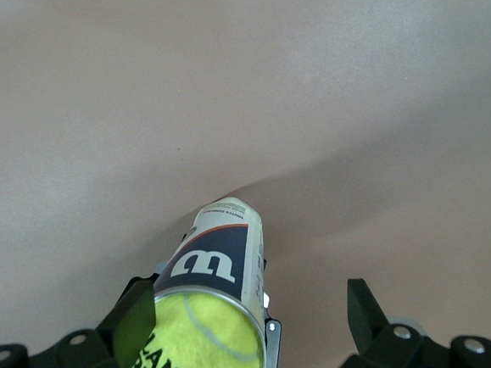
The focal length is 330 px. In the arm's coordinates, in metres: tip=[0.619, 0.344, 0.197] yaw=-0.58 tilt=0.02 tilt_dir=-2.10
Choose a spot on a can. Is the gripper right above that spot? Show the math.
Can: pixel (217, 261)
Going straight down, the gripper lands at: (261, 196)
Error right in the image ≈ -0.021 m
Error up in the image ≈ 0.002 m
Image right, in the arm's axes = (cos(yaw), sin(yaw)) = (cos(-0.58), sin(-0.58)) = (0.836, -0.548)
Image up, in the arm's axes = (-sin(yaw), cos(yaw)) = (0.548, 0.836)
Move = error right × image right + error up × image up = -0.021 × (0.836, -0.548) + 0.002 × (0.548, 0.836) = (-0.016, 0.013) m
Target = tip + move = (0.619, 0.344) + (-0.016, 0.013) = (0.603, 0.357) m
Distance to move = √((-0.016)² + 0.013²) = 0.021 m
Lined up (within 0.02 m)? 0.021 ≥ 0.02, so no
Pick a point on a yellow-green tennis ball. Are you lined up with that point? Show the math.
Yellow-green tennis ball: pixel (200, 330)
Going straight down, the gripper lands at: (261, 196)
Error right in the image ≈ -0.022 m
Error up in the image ≈ -0.011 m
Image right, in the arm's axes = (cos(yaw), sin(yaw)) = (cos(-0.58), sin(-0.58)) = (0.836, -0.548)
Image up, in the arm's axes = (-sin(yaw), cos(yaw)) = (0.548, 0.836)
Move = error right × image right + error up × image up = -0.022 × (0.836, -0.548) + (-0.011) × (0.548, 0.836) = (-0.024, 0.003) m
Target = tip + move = (0.619, 0.344) + (-0.024, 0.003) = (0.595, 0.347) m
Distance to move = √((-0.024)² + 0.003²) = 0.024 m
Lined up (within 0.02 m)? 0.024 ≥ 0.02, so no
